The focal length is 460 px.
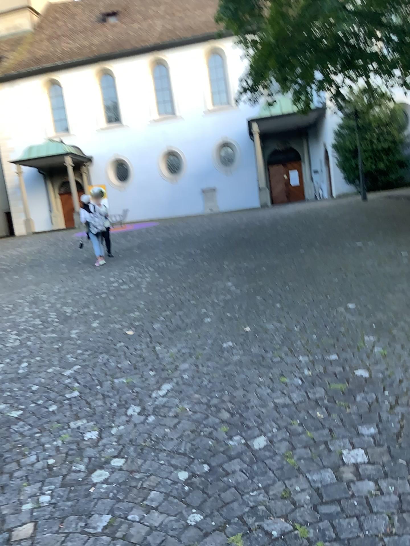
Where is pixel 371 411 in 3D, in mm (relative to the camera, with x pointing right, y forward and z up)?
(886, 2406, -766)

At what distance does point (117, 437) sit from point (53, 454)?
36 centimetres

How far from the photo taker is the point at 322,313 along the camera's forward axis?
4113mm

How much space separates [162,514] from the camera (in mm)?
1928

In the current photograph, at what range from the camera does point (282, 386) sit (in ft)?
9.42

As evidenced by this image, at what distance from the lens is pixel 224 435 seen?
7.99 feet

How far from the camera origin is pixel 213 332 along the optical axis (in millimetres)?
4109

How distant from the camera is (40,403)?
3225 mm

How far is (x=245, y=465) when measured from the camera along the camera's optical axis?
2.16 metres

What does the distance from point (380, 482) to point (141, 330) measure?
2.96 meters

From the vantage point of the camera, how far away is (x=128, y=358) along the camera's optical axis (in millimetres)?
3816

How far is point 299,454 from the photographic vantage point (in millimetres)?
2156

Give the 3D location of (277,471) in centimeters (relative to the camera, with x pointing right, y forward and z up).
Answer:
(34, 207, -93)

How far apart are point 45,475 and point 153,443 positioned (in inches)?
22.6

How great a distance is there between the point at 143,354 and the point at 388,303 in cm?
223

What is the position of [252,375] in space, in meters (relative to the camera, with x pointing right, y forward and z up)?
(0.33, 3.10, -0.74)

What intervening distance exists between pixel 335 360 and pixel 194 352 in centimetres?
116
